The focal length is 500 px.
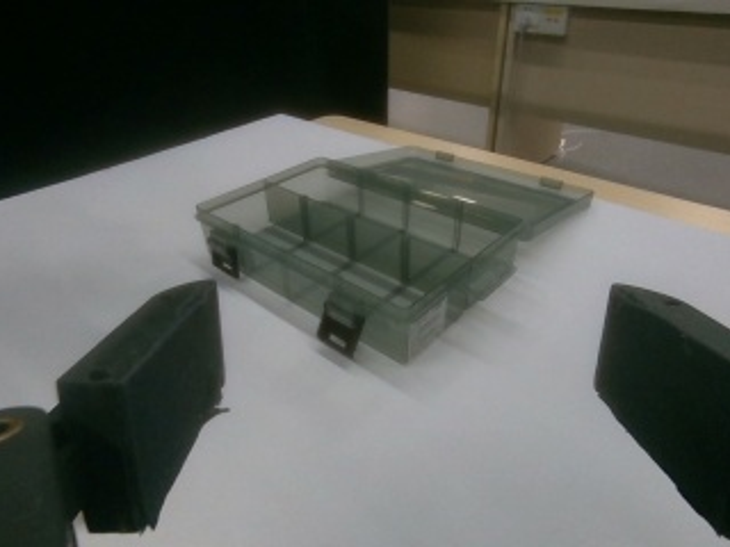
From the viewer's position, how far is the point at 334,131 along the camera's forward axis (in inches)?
24.26

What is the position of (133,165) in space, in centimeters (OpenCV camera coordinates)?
(-25.3, -11.9, 54.0)

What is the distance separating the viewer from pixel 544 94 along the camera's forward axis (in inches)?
40.64

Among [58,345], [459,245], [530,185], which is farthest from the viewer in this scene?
[530,185]

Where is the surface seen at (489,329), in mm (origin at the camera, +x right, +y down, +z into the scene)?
(75, 34, 301)

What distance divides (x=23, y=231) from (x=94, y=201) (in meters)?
0.066

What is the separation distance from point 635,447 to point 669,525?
37 mm

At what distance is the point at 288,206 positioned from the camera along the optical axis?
390 mm

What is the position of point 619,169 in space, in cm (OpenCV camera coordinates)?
(107.6, -43.9, 208.9)

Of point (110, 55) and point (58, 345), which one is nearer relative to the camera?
point (58, 345)

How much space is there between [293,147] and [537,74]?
2.272 ft

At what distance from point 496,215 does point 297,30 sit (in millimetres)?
688

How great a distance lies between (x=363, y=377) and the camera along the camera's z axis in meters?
0.272

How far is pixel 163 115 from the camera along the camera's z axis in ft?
2.280

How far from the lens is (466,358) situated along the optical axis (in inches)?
11.06

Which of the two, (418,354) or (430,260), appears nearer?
(418,354)

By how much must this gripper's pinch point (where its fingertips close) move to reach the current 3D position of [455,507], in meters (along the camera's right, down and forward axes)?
(0.029, 0.092, 0.096)

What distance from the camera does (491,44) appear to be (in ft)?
3.825

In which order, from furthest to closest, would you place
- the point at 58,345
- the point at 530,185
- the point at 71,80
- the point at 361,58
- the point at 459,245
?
the point at 361,58 > the point at 71,80 > the point at 530,185 > the point at 459,245 > the point at 58,345

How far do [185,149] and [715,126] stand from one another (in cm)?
88.4

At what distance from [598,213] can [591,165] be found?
6.431 ft

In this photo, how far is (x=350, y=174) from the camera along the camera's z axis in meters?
0.427

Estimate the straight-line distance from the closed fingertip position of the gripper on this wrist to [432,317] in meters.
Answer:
0.165

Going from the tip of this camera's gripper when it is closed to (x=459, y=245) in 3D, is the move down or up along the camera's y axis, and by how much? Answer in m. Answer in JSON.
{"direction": "up", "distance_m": 0.028}

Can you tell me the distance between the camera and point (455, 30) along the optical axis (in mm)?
1201

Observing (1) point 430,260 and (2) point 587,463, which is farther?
(1) point 430,260

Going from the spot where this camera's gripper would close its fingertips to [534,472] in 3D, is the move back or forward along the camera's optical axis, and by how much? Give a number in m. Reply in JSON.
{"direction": "forward", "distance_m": 0.108}
